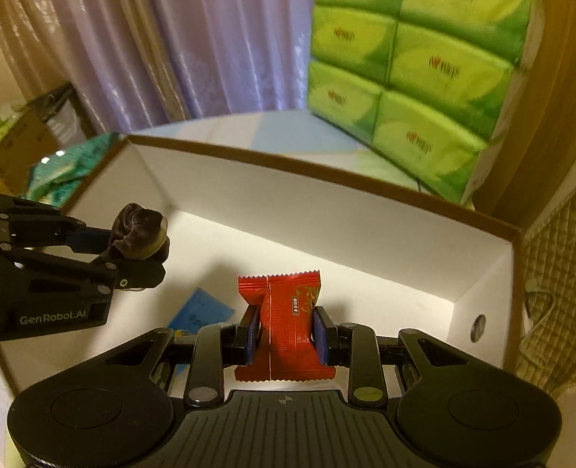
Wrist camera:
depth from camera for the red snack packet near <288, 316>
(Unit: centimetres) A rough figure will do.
The depth is 12 cm.
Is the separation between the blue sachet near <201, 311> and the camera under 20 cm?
no
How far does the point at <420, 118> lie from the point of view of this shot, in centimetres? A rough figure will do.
Roughly 25 cm from the viewpoint.
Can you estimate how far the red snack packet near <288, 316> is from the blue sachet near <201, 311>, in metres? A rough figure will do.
My estimate is 0.14 m.
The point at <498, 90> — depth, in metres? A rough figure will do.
The point at <498, 90> sits about 0.17 m away.
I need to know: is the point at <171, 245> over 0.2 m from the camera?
yes
